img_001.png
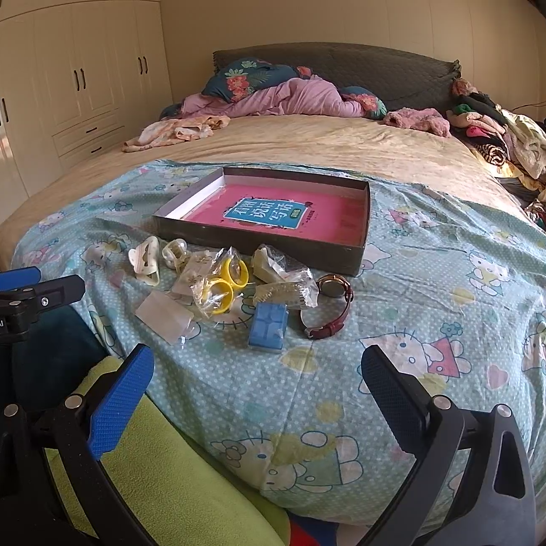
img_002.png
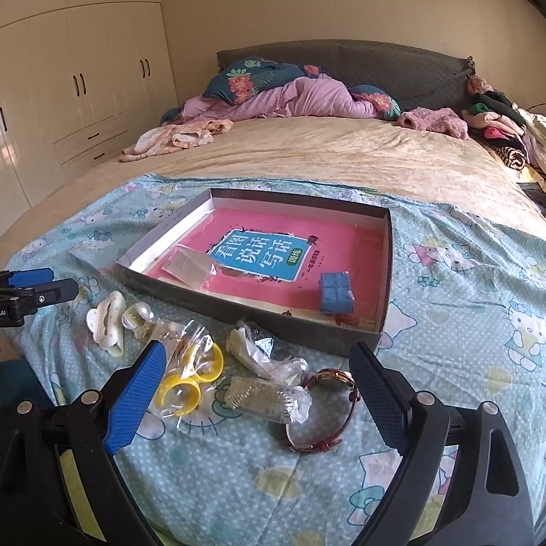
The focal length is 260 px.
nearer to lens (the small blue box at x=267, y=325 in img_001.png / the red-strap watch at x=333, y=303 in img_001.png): the small blue box
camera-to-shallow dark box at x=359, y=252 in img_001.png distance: 11 inches
